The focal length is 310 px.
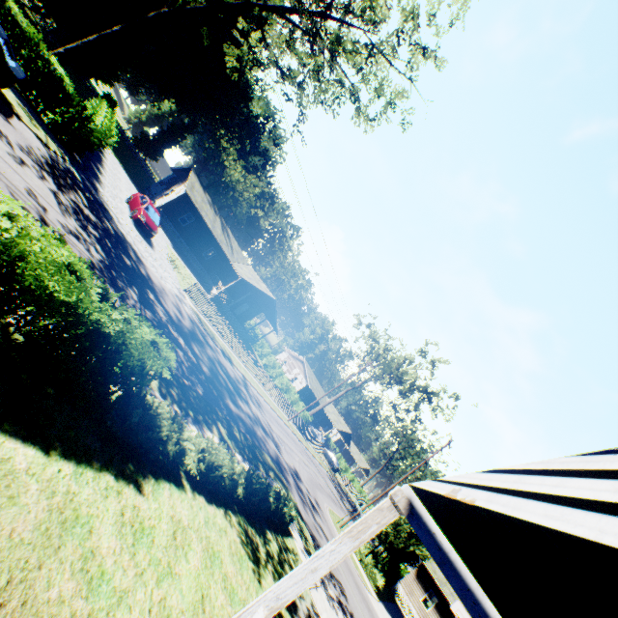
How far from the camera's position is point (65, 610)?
3.82 m

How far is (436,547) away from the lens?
409cm

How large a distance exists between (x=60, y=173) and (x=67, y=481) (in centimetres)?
1389

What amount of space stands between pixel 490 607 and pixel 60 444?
667 centimetres

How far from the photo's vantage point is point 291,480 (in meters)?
19.4

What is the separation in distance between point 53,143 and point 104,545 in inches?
697

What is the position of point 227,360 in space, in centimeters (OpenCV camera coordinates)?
(-624, 395, 2362)

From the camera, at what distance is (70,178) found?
14.2 m

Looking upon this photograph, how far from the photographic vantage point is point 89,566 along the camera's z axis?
174 inches

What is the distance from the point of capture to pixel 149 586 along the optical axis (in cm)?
515

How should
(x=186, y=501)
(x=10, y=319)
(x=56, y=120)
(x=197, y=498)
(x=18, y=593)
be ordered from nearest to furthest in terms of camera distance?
1. (x=18, y=593)
2. (x=10, y=319)
3. (x=186, y=501)
4. (x=197, y=498)
5. (x=56, y=120)

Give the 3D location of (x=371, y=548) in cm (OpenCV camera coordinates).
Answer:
(525, 2024, 2606)

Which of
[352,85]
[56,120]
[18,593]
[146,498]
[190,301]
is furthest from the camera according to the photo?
[190,301]

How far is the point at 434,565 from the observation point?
3269cm

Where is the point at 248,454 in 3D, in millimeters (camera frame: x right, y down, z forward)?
(-2763, 6654, 14148)

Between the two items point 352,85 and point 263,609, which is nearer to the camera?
point 263,609

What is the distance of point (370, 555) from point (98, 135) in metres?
34.2

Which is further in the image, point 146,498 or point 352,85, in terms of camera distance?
point 352,85

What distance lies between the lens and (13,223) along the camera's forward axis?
4.45 m

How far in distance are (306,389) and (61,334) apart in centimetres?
5556

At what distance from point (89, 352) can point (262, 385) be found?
1111 inches

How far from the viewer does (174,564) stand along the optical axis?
5.97 metres

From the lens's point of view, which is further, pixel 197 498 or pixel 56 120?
pixel 56 120
